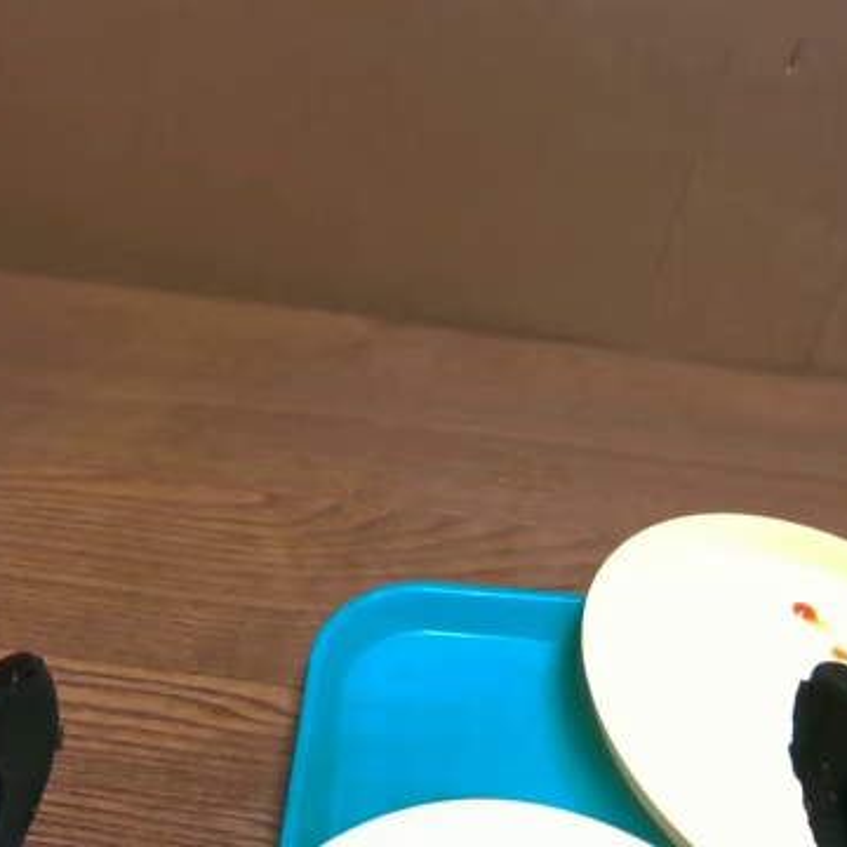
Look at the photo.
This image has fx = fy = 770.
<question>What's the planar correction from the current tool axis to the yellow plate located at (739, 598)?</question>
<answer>right: 140 millimetres and down: 147 millimetres</answer>
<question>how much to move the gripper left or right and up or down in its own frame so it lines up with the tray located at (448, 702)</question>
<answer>right: 9 millimetres and down: 155 millimetres</answer>
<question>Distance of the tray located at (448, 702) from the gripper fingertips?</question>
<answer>214 millimetres</answer>
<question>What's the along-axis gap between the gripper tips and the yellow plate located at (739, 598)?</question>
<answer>201 millimetres</answer>
